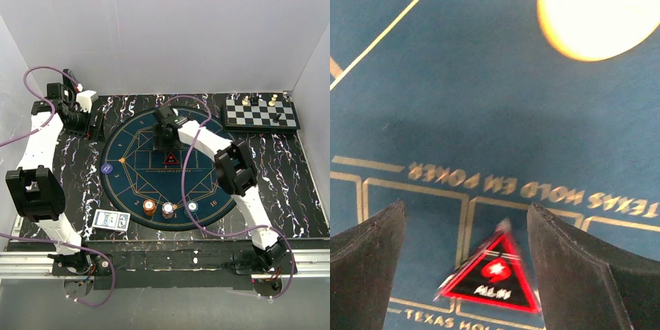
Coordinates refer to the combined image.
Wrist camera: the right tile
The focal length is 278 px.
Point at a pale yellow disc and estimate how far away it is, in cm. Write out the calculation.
Position in the image: (601, 24)
Edge pixels: (542, 30), (654, 30)
Apparent span = 654 − 542 = 112 px
Physical span ≈ 4.4 cm
Distance from the camera = focal length × physical span / apparent span = 278 × 4.4 / 112 = 10.9 cm
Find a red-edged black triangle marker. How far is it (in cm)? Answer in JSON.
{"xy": [489, 279], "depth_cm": 16.4}
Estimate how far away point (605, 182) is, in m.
0.140
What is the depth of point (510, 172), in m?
0.145
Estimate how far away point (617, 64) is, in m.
0.121
